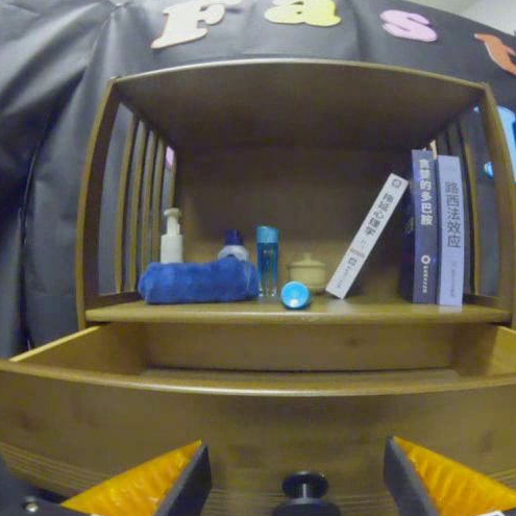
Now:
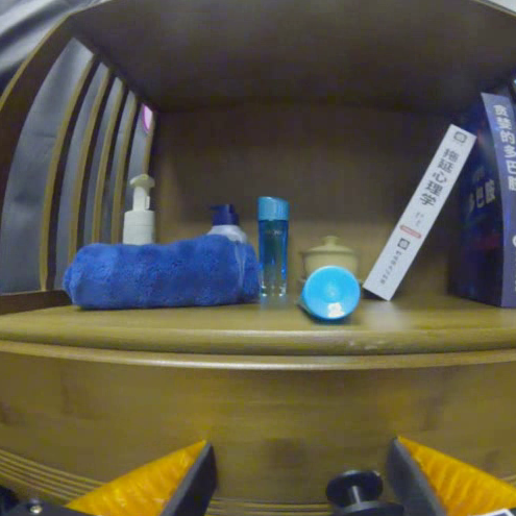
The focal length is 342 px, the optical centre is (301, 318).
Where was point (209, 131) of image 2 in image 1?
[219, 169]
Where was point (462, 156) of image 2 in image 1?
[396, 198]
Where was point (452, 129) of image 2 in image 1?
[392, 177]
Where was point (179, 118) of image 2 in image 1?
[195, 156]
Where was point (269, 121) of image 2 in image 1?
[264, 161]
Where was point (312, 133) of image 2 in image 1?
[296, 172]
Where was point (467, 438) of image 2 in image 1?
[361, 366]
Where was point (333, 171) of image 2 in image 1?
[311, 201]
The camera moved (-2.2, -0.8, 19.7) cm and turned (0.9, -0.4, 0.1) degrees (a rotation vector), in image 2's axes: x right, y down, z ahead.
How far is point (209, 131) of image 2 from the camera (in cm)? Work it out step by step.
In image 1: (219, 169)
Lens distortion: too large to triangulate
Estimated depth ≈ 45.9 cm
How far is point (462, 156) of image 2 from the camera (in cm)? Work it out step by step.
In image 1: (396, 198)
Lens distortion: too large to triangulate
Estimated depth ≈ 30.4 cm
